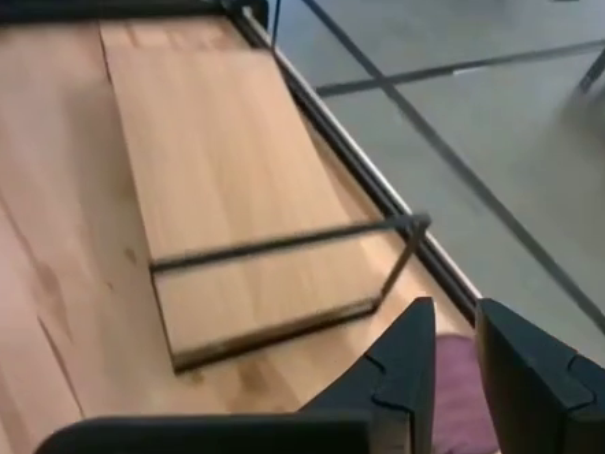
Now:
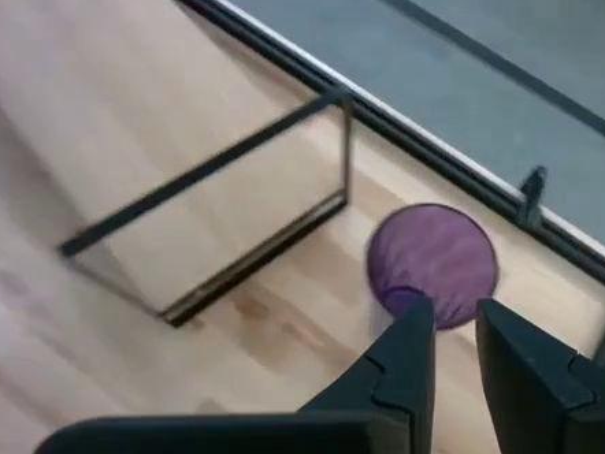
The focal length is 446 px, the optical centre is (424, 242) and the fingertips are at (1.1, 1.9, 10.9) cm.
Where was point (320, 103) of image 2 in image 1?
[386, 224]
